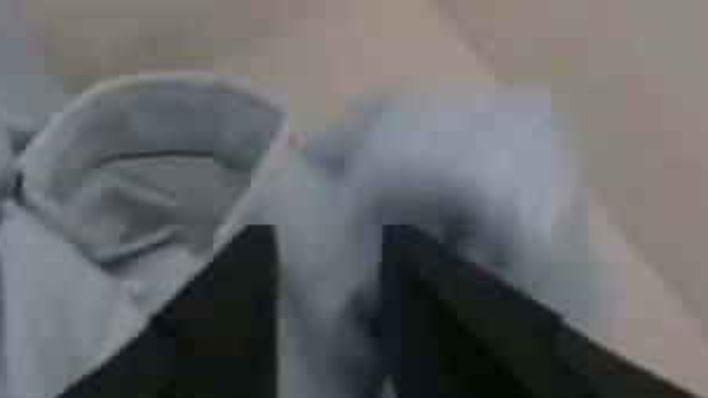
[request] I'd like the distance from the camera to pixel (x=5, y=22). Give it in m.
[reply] 0.265 m.
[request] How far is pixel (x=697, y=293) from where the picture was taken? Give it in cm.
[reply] I'd say 37.3 cm.
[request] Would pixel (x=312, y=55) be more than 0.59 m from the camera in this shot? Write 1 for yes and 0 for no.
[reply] 0
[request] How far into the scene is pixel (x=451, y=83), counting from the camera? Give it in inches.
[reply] Close to 16.2 in.
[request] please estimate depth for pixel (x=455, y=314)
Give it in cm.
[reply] That's 8.0 cm.
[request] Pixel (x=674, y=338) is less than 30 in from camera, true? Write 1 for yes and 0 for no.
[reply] 1
